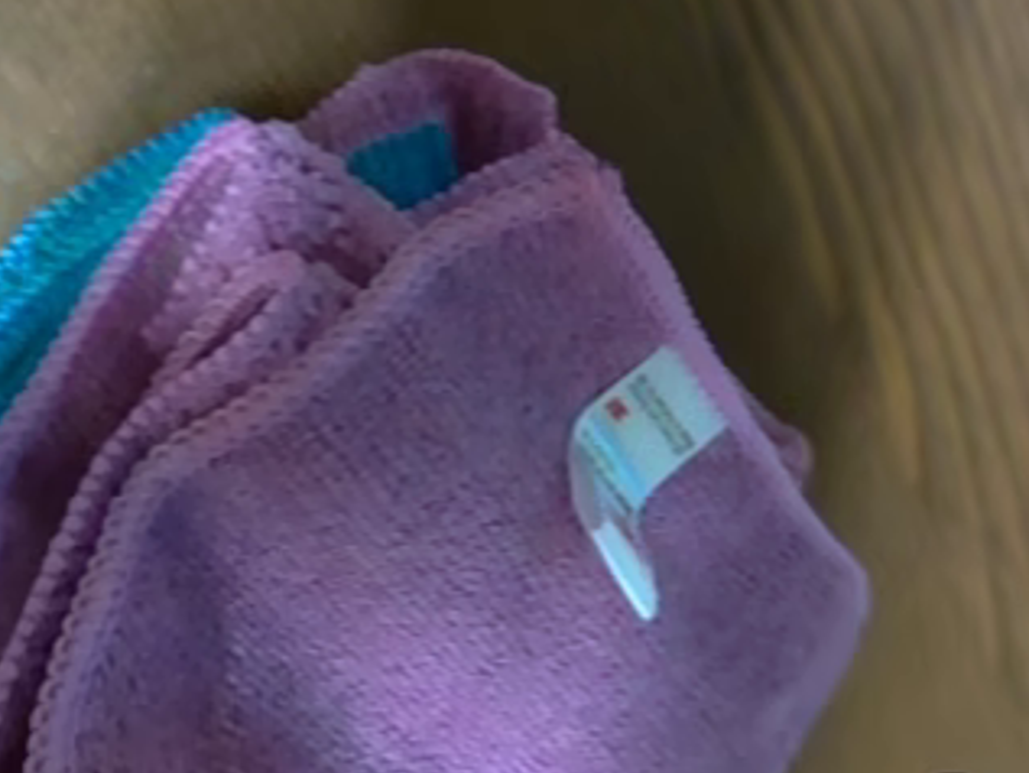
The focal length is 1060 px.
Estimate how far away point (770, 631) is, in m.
0.181
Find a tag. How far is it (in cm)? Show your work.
Position in the image: (650, 423)
Edge pixels: (602, 554), (675, 356)
Apparent size = sqrt((675 - 602)^2 + (554 - 356)^2) = 211 px
Real size ≈ 3.2 cm
Depth = focal length * real size / apparent size = 1060 * 3.2 / 211 = 16.1 cm
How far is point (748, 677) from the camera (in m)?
0.181
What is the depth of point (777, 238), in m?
0.263
